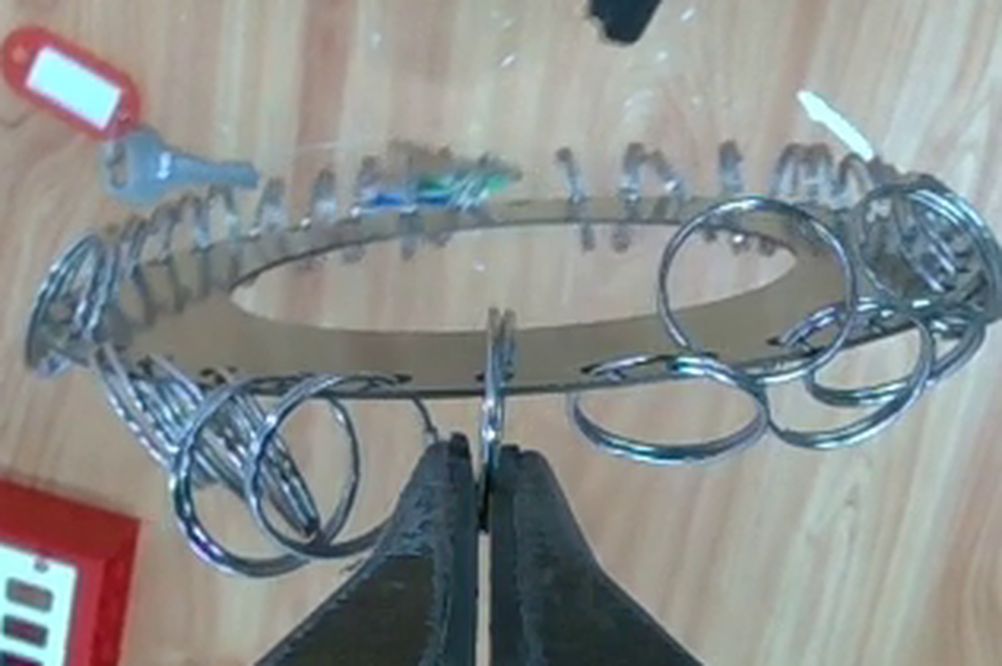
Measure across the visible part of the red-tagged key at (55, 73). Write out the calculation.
True size ≈ 4.9 cm
Edges: (4, 43), (135, 121)
Size in the image = sqrt((135 - 4)^2 + (121 - 43)^2) = 152 px
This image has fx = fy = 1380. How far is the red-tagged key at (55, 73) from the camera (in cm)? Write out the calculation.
Depth = focal length * true size / size in the image = 1380 * 4.9 / 152 = 44.5 cm
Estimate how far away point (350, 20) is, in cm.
41.3
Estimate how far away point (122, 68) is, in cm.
42.9
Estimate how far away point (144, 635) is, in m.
0.494
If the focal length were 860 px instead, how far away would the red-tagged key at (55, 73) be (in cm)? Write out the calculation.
Depth = focal length * true size / size in the image = 860 * 4.9 / 152 = 27.7 cm
